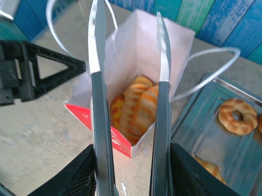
[request] Give me the in-plane correction for aiming the gripper at the small upright white paper bag near [180, 45]. Give it in mm. No need to be exact.
[reply] Right by 83 millimeters, up by 23 millimeters
[request] Is the grey metal tray near [204, 123] left or right of the gripper, and by how much? Give it in mm. No need to be exact.
[reply] Right by 209 millimeters
[request] What advance is still needed to bring the fingertips level with the small upright white paper bag near [180, 45]? Give it in mm. No need to be exact.
[reply] Roughly 226 millimeters
[request] how far till the fingertips are even with the grey metal tray near [204, 123]
Give it in mm. No need to be exact.
[reply] Roughly 310 millimeters
